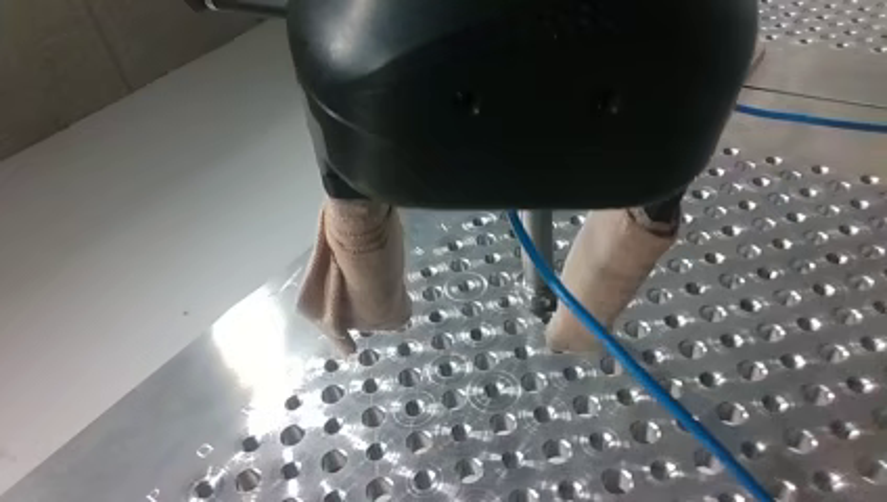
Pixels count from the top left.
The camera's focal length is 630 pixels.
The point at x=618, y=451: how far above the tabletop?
Its height is 0 mm.

